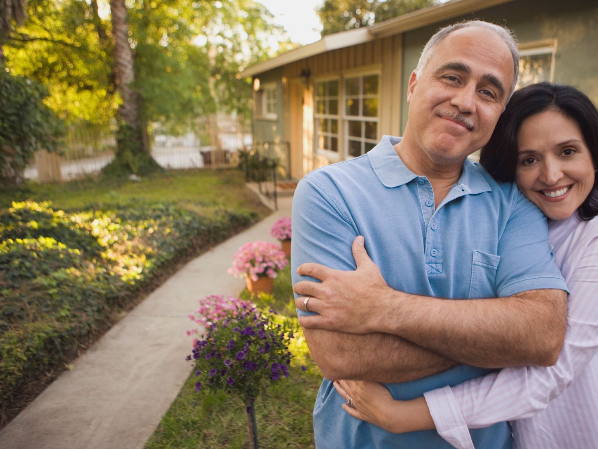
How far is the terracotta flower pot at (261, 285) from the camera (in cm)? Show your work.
Edge pixels: (246, 284), (273, 285)
True size ≈ 29.2 cm
Apparent size = √((273 - 246)² + (285 - 284)²) = 27 px
Focal length ≈ 440 px
Distance = focal length · true size / apparent size = 440 · 29.2 / 27 = 475.9 cm
